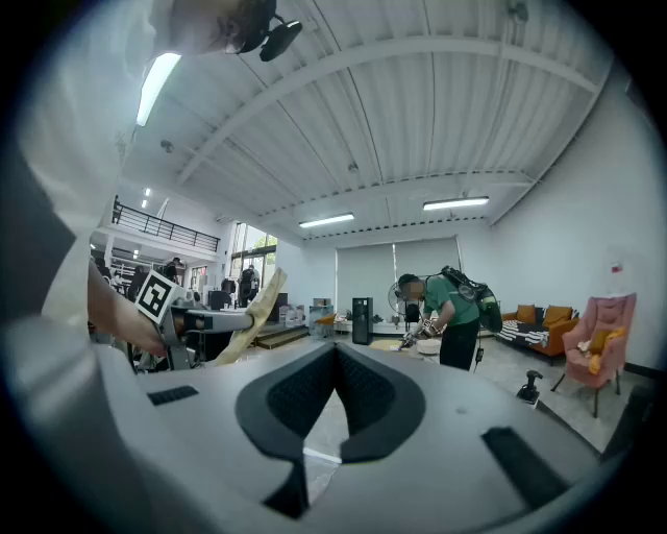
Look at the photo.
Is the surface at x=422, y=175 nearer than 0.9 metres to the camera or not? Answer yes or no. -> no
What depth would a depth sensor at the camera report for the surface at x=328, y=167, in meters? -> approx. 2.15 metres
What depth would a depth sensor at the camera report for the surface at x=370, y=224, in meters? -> approx. 4.18 metres
